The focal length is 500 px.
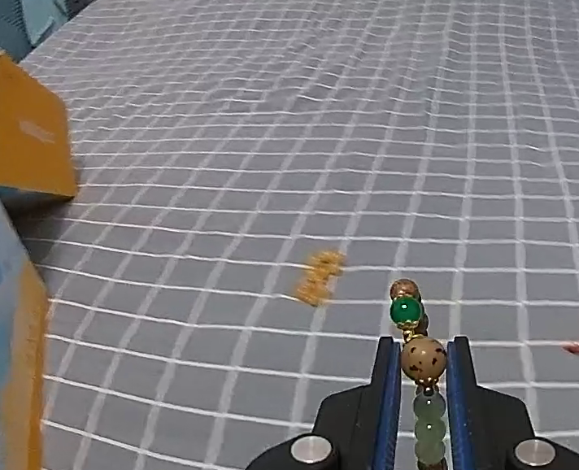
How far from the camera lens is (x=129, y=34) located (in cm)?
104.3

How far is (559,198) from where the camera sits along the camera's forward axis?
43.4 centimetres

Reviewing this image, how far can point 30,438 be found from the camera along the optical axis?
310mm

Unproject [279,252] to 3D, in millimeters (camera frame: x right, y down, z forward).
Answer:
(-9, 15, 437)

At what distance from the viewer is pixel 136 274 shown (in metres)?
0.44

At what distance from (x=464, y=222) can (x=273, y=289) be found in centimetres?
18.1

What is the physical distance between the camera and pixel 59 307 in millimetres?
423

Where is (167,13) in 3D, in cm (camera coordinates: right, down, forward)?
(-31.4, -50.6, 108.0)

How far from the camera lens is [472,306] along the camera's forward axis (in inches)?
13.76

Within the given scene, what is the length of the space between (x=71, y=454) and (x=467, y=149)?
19.45 inches

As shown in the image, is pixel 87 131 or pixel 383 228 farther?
pixel 87 131

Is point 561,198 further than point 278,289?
Yes

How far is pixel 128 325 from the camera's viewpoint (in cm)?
39.4

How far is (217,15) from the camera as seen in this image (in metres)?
1.01

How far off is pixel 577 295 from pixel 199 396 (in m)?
0.29

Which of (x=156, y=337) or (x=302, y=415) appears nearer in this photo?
(x=302, y=415)

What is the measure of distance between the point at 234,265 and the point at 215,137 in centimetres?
26.0
